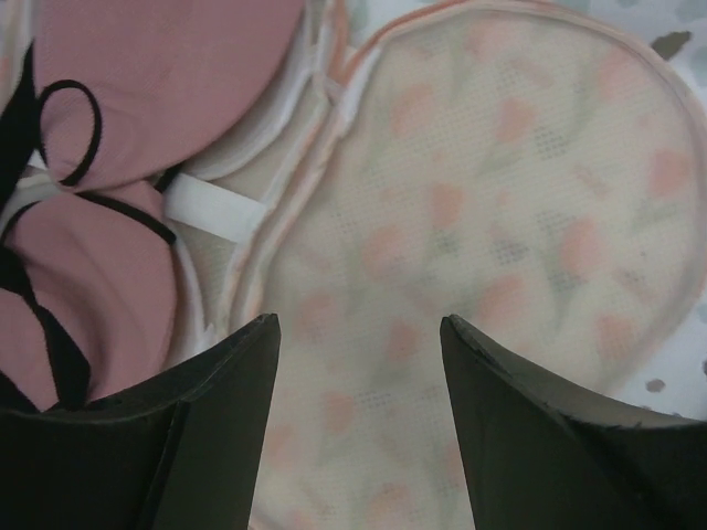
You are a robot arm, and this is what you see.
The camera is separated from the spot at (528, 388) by 8 cm.
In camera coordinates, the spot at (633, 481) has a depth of 5 cm.
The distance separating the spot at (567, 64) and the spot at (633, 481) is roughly 21 cm.
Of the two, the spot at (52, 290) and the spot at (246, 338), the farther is the spot at (52, 290).
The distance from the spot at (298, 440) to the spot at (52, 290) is 15 cm.
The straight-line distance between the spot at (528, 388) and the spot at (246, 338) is 7 cm.
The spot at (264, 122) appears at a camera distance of 21 cm.
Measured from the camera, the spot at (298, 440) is 24 cm away.
